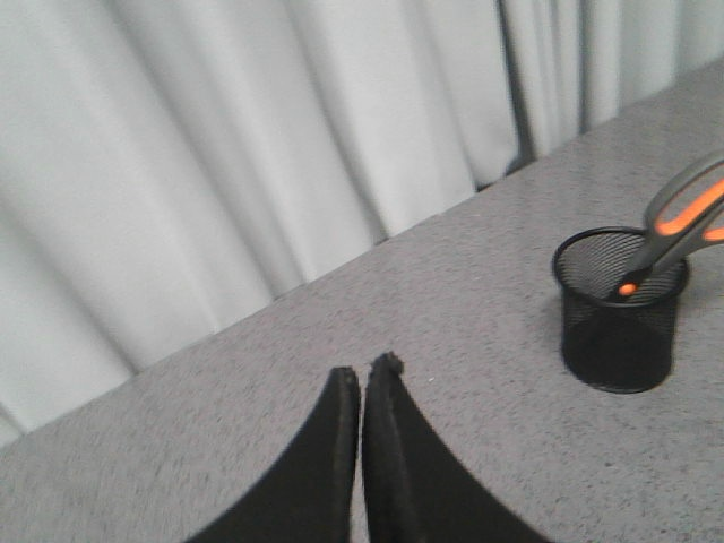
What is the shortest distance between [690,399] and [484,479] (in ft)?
0.531

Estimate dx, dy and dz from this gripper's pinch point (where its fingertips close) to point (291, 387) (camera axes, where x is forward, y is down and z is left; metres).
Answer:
(0.384, 0.091, 0.064)

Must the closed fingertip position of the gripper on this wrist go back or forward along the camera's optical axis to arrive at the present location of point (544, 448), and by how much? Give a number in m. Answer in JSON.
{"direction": "forward", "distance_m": 0.288}

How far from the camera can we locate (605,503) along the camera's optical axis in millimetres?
365

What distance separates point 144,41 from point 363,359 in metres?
0.322

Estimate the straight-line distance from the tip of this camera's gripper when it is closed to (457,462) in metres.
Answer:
0.039

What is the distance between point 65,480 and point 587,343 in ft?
1.432

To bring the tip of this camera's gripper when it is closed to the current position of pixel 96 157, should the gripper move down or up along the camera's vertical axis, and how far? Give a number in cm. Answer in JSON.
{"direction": "up", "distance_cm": 10.4}

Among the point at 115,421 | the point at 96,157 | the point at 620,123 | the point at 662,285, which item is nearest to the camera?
the point at 662,285

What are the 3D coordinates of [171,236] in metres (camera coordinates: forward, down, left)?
(0.487, -0.010, 0.167)

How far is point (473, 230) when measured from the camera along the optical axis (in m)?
0.629

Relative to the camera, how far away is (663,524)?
0.348 m

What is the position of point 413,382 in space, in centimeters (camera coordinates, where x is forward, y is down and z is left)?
(47.6, 11.4, -4.3)

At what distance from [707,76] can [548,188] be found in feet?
1.131

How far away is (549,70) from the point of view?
675 mm

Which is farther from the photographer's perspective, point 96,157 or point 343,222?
point 343,222

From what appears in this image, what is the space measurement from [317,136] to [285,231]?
0.102 meters

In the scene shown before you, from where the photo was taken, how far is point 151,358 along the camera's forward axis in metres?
0.566

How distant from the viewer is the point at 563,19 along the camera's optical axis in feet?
2.172

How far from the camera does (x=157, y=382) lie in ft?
1.772

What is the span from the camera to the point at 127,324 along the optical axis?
541 mm

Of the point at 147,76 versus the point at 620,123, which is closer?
the point at 147,76

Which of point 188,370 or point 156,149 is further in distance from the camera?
point 188,370

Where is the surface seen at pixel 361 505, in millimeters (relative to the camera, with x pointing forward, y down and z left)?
(107, 49, 0)

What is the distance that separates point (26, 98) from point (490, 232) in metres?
0.448

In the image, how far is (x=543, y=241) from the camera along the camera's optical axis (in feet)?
1.929

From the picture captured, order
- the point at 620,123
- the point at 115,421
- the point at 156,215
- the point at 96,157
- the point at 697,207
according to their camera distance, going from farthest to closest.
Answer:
the point at 620,123
the point at 115,421
the point at 156,215
the point at 96,157
the point at 697,207
